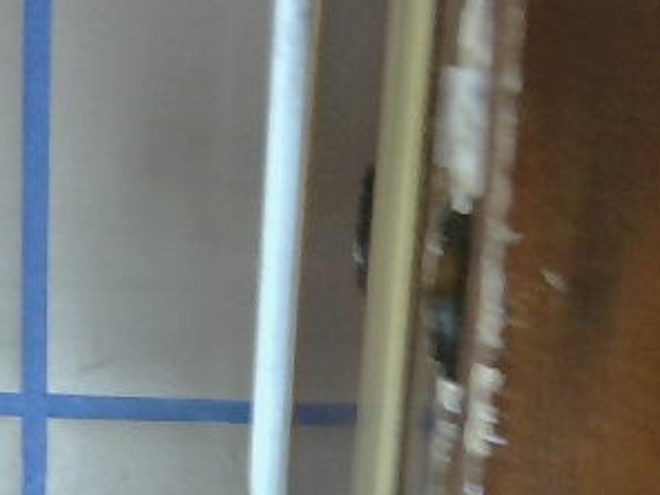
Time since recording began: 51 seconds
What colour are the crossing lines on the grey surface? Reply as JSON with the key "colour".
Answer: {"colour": "blue"}
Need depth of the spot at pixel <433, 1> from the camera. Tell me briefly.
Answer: It's roughly 9 inches from the lens.
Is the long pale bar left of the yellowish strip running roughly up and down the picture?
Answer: Yes, it is.
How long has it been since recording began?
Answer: 51 seconds
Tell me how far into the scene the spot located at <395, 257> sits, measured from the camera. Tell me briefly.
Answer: I'd estimate 9 inches.
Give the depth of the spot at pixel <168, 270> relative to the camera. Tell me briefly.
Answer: About 16 inches from the camera.
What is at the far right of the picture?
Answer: a brown, wood-like surface
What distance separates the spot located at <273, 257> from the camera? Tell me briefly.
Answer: It's 10 inches away.
